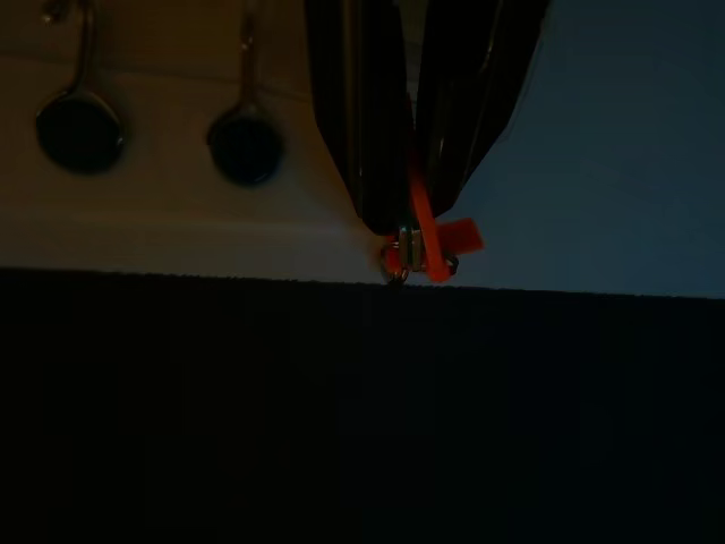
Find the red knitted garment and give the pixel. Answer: not in frame
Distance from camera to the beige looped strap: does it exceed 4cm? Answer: not in this picture
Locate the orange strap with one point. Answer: (x=428, y=241)
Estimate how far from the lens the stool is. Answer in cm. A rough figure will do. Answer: no stool in view
